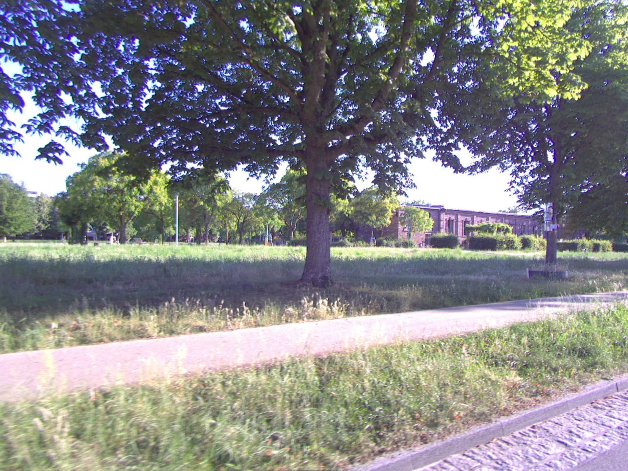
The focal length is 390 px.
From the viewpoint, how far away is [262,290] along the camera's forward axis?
23.4 ft

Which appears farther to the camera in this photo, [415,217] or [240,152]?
[415,217]

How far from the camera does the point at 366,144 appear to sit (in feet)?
26.2

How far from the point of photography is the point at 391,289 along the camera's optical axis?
26.2 feet

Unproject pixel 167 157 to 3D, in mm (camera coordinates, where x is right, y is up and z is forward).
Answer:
(-3887, 1977, 10268)

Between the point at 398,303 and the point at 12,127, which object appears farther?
the point at 12,127

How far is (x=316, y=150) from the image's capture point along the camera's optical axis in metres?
8.69

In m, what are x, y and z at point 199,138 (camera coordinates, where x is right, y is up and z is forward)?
(-2.61, 2.13, 8.86)

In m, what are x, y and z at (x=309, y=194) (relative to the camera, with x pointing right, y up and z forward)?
(-0.09, 0.89, 8.74)

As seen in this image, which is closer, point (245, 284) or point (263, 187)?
point (245, 284)

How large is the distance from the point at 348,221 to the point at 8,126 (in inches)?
2300

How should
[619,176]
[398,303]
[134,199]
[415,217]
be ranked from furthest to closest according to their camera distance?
[415,217] → [134,199] → [619,176] → [398,303]

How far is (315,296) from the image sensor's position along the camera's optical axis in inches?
277

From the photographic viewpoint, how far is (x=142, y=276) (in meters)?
8.94

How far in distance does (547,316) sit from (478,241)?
161 feet

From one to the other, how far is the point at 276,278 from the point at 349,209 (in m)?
49.2

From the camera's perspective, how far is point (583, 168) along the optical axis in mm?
15445

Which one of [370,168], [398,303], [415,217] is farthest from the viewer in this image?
[415,217]

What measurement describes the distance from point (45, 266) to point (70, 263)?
72cm

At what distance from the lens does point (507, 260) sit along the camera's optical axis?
19796mm

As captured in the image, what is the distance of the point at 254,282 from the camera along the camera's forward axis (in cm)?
799

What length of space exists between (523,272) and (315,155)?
8976mm

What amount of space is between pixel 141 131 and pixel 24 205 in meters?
74.8
